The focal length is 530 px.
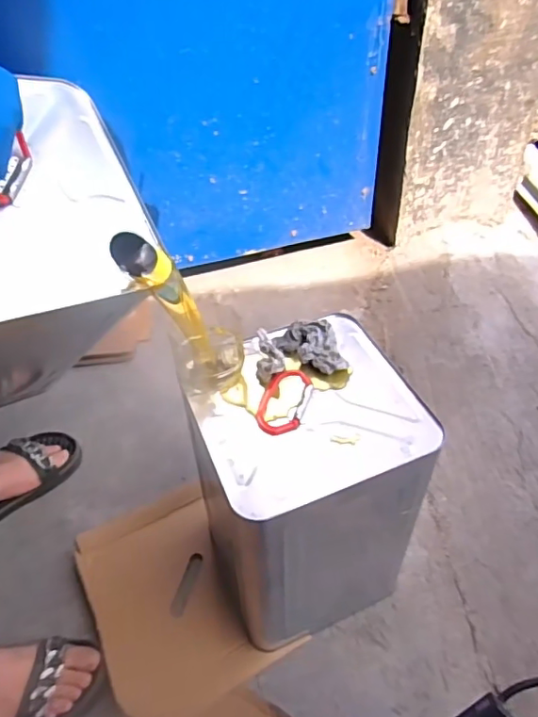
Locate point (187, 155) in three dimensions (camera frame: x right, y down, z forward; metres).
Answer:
(-0.164, -0.412, 1.079)

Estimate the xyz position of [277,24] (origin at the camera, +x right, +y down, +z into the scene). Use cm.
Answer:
(1.7, -61.1, 95.8)

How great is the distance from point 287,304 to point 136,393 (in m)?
0.396

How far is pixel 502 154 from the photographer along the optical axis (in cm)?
120.2

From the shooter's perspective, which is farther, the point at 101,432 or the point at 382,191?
the point at 382,191

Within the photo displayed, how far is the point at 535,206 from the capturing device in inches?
56.92

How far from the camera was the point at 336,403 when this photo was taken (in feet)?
1.871

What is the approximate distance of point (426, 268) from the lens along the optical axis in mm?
1245

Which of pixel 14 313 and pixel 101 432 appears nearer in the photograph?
pixel 14 313

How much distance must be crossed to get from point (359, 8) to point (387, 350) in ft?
2.188

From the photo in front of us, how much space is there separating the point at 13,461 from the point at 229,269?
0.692 meters

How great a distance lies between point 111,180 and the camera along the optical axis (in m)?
0.535

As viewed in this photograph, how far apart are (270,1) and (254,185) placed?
0.348 metres

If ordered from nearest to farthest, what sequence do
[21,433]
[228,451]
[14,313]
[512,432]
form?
[14,313] → [228,451] → [512,432] → [21,433]

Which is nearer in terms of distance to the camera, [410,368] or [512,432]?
[512,432]

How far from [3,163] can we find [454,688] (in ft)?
2.574

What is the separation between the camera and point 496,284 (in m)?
1.134

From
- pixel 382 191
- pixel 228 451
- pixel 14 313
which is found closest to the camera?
pixel 14 313

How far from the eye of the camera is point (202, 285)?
4.363ft

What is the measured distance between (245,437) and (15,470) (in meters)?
0.506

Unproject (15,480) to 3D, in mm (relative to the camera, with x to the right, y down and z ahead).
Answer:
(-401, 193, 867)

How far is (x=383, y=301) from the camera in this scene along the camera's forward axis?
123.1 cm

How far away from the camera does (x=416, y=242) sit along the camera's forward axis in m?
1.309
